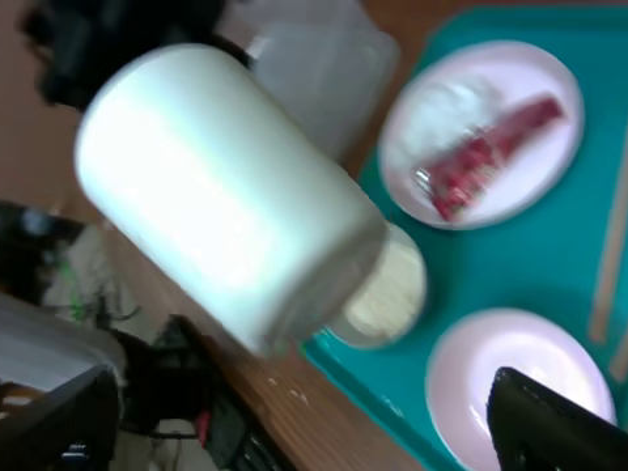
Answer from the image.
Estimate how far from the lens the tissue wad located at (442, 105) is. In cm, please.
The camera is 43 centimetres from the tissue wad located at (442, 105).

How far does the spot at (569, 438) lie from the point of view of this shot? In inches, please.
Around 3 inches.

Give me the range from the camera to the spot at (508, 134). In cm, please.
Roughly 37 centimetres from the viewpoint.

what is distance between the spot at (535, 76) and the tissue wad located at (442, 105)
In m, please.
0.08 metres

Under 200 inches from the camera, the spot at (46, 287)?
Yes

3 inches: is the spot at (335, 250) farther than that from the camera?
Yes

